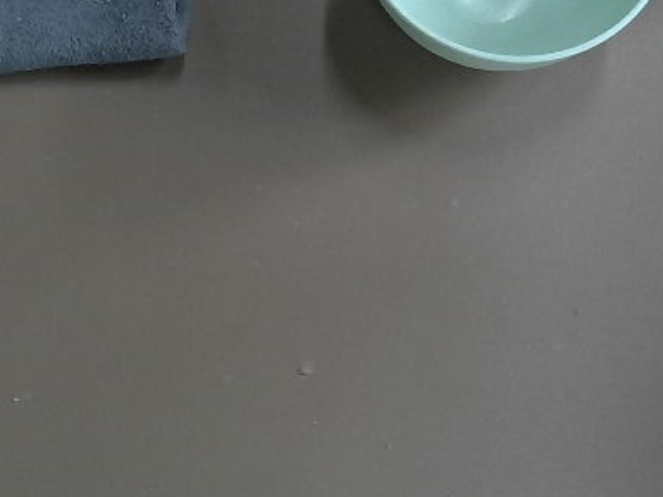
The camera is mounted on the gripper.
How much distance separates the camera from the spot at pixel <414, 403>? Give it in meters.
0.361 metres
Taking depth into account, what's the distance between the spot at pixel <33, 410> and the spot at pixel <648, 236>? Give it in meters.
0.291 metres
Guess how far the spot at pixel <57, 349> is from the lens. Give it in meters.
0.362 metres
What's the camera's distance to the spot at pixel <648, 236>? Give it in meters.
0.372 metres
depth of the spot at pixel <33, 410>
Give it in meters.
0.359 metres
